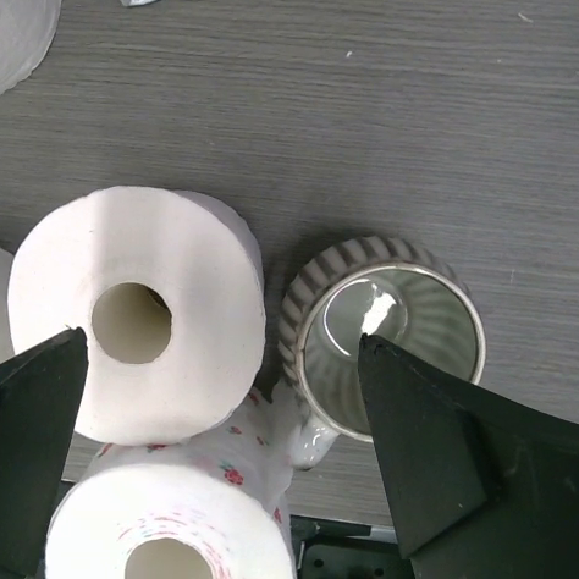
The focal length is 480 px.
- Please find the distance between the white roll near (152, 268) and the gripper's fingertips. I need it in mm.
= 58
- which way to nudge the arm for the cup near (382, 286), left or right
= right
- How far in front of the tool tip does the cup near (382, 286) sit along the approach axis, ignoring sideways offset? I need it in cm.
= 9.9
